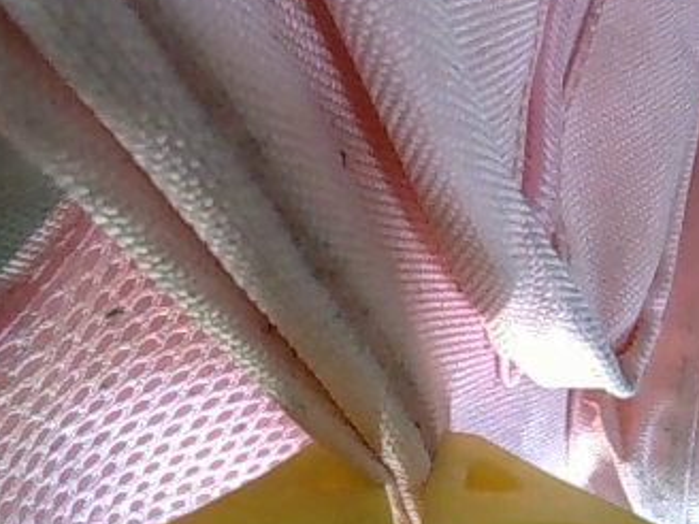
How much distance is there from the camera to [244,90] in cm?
7.1

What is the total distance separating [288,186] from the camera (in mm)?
76

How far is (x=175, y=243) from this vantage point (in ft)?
0.24

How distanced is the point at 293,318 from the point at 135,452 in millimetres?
30

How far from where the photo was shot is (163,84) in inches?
2.60

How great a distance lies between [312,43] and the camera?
0.08 m

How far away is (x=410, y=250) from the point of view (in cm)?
9.4

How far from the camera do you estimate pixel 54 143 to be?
0.212 feet

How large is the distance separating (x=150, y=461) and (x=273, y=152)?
0.04m

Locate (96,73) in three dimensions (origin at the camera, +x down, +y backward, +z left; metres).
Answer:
(-0.014, -0.063, 0.019)

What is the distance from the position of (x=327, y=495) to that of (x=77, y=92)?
0.138 ft

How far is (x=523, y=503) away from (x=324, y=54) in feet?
0.15

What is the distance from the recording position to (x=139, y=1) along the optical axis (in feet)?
0.21

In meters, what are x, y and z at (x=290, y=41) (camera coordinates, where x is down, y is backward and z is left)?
(-0.020, -0.075, 0.005)

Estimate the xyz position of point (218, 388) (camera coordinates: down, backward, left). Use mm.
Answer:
(14, -97, 15)

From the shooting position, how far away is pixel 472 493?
0.265 ft

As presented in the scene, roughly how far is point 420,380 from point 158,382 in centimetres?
2.9
